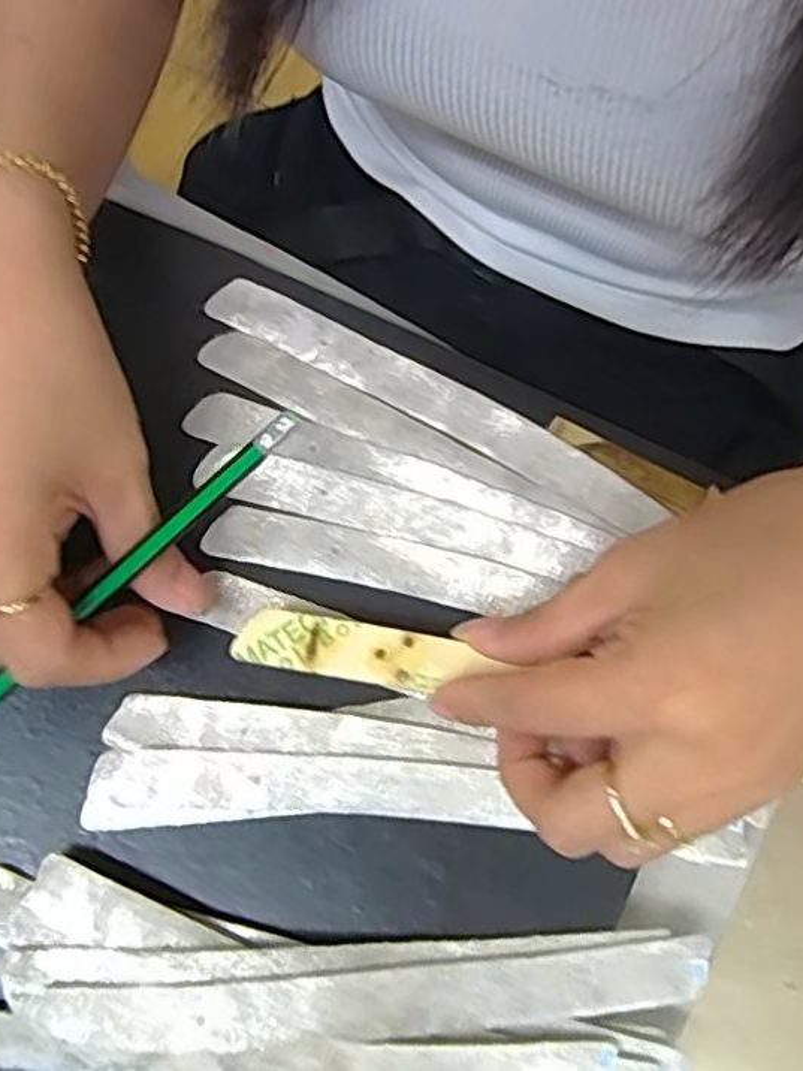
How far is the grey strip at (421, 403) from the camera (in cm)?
32.1
